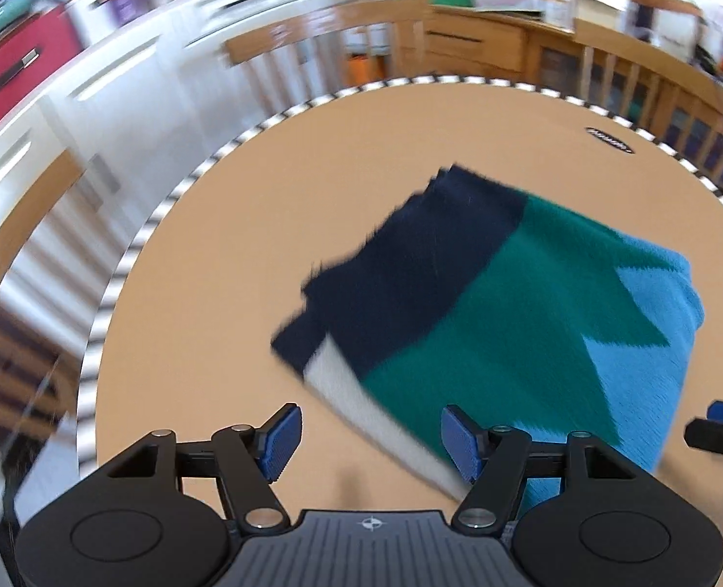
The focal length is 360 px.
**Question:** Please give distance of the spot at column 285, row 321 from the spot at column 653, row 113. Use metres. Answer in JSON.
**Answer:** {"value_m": 0.885}

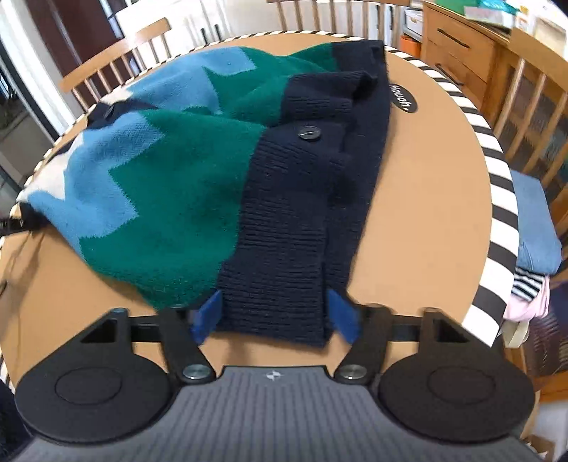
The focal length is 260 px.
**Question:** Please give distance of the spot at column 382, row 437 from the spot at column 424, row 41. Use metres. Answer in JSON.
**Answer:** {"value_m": 1.146}

